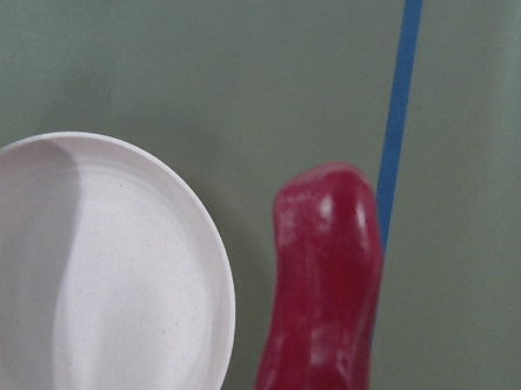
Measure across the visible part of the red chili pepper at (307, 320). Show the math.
True size ≈ 2.8 cm
Opposite edges: (271, 317), (373, 326)
Apparent size = √((373 − 271)² + (326 − 317)²) = 102 px
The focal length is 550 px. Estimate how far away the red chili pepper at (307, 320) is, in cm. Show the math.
Distance = focal length × true size / apparent size = 550 × 2.8 / 102 = 15.1 cm
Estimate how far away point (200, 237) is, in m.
0.312
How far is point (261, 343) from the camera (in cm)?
31.7
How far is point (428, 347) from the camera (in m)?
0.303
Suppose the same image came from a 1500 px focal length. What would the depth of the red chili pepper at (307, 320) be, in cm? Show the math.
Distance = focal length × true size / apparent size = 1500 × 2.8 / 102 = 41.2 cm
